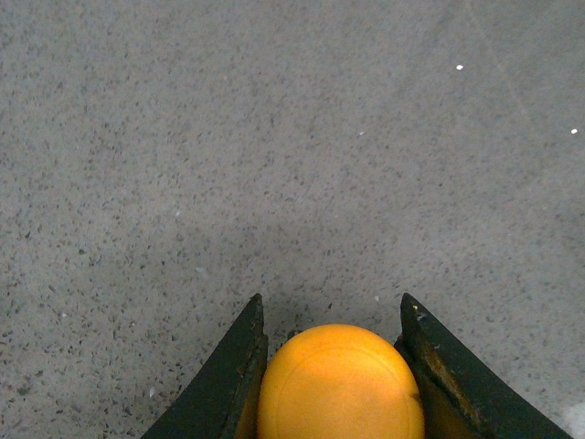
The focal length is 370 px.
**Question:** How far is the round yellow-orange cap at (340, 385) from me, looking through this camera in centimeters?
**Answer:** Roughly 7.7 centimetres.

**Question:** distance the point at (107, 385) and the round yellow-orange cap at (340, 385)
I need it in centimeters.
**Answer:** Around 12.9 centimetres.

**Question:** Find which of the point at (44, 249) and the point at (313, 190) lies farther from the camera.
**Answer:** The farther one is the point at (313, 190).

